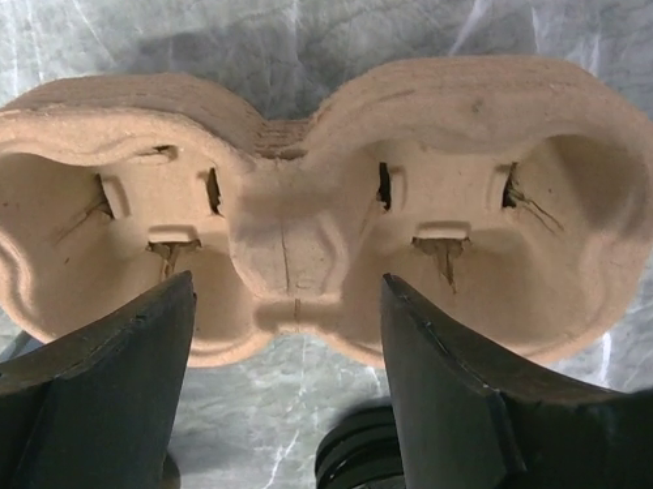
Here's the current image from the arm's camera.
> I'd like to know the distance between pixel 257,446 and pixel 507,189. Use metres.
0.249
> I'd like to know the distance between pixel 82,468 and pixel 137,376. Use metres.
0.024
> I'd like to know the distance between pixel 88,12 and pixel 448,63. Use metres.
0.135
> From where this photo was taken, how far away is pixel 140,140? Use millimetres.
138
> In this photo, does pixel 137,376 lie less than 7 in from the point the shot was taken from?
Yes
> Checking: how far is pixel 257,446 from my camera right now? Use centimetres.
34.9
